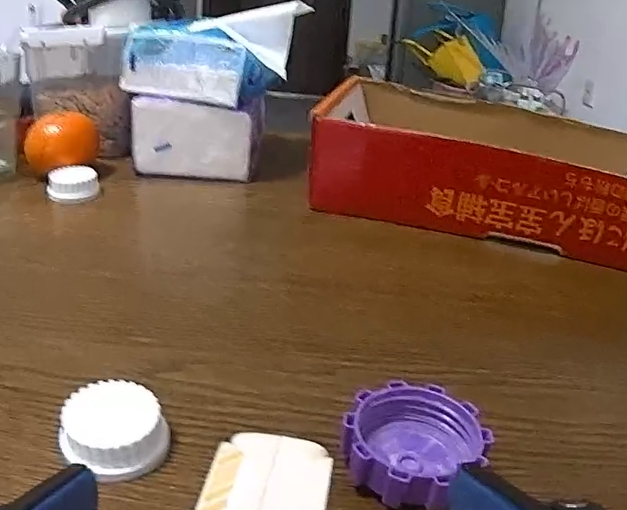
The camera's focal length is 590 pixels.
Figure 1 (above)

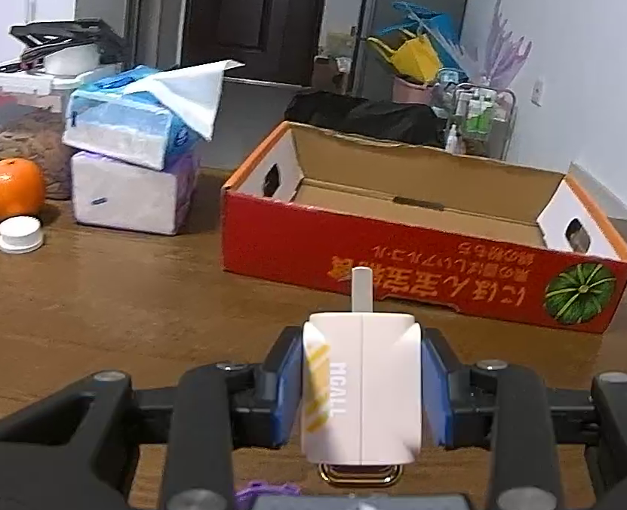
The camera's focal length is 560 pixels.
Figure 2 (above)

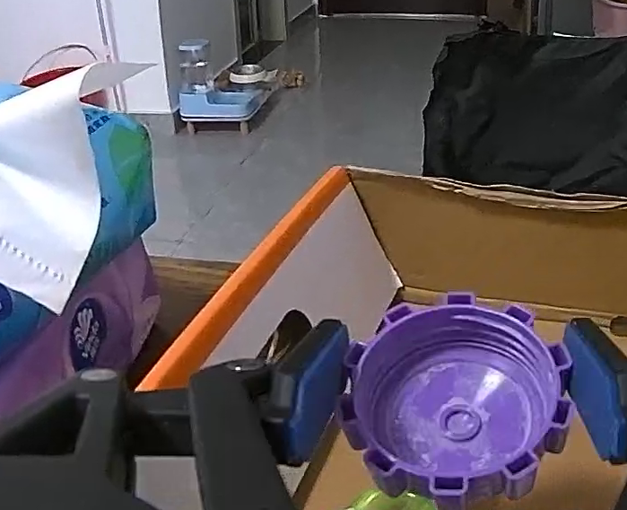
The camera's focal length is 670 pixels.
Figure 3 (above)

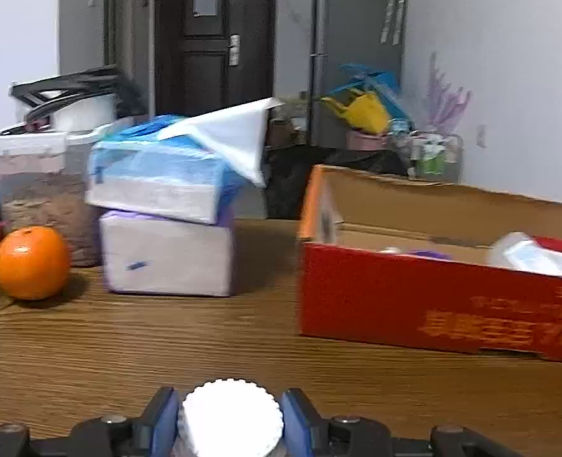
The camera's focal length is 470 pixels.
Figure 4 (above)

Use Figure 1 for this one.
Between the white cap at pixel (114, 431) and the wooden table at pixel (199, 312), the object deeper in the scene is the wooden table.
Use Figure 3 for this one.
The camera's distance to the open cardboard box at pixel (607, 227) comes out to 279 millimetres.
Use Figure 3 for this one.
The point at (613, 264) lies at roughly 285 millimetres from the camera.
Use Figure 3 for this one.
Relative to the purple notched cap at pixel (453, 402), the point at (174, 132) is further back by 2516 millimetres.
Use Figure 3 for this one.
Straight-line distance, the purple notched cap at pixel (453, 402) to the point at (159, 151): 2495 millimetres.
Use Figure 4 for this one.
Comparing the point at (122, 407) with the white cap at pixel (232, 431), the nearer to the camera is the white cap at pixel (232, 431).
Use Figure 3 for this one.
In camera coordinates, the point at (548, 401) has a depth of 135 millimetres.
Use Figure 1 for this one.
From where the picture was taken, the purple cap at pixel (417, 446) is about 211 millimetres away.
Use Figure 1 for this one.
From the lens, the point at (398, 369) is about 270 millimetres away.
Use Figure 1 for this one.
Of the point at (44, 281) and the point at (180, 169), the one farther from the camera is the point at (180, 169).
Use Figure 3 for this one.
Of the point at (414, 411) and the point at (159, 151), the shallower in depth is the point at (414, 411).
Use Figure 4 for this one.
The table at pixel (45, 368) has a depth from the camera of 266 millimetres.
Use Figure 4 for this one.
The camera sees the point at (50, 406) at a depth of 236 millimetres.
